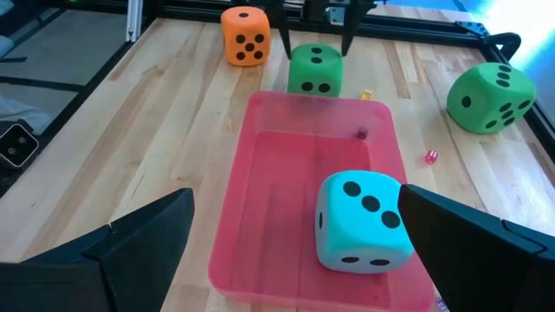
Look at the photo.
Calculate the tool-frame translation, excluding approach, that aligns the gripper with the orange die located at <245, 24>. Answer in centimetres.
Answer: left 6.3 cm / up 9.5 cm
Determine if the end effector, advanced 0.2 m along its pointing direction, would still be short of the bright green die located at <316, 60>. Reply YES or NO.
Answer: YES
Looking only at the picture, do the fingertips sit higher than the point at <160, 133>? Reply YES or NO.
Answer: NO
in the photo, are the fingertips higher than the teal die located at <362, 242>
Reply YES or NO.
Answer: YES
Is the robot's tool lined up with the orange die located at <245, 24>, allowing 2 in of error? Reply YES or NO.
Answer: NO
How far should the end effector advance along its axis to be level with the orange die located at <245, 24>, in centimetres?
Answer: ~42.6 cm
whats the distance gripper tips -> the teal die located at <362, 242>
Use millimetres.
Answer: ~152 mm
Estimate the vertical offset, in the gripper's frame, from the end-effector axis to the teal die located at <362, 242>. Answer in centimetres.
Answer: down 9.6 cm
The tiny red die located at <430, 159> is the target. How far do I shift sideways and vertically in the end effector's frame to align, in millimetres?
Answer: right 206 mm / down 89 mm
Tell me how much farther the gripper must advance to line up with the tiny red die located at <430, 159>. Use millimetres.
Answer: ~272 mm
